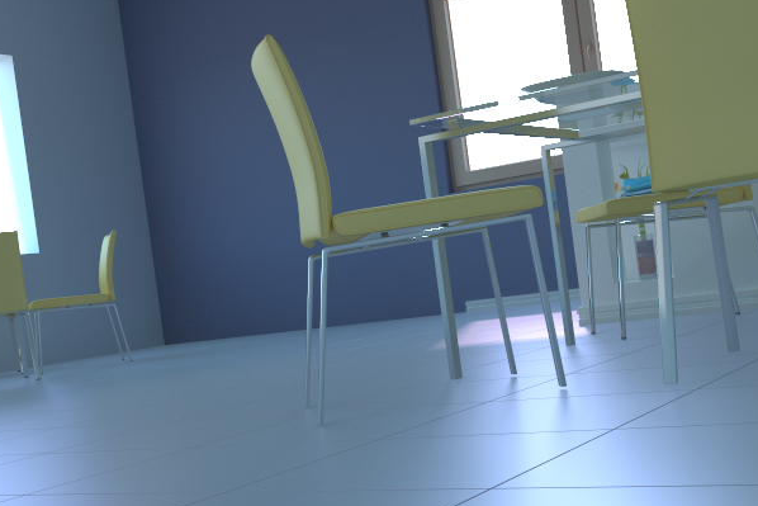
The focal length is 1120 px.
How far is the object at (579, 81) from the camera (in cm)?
243.3
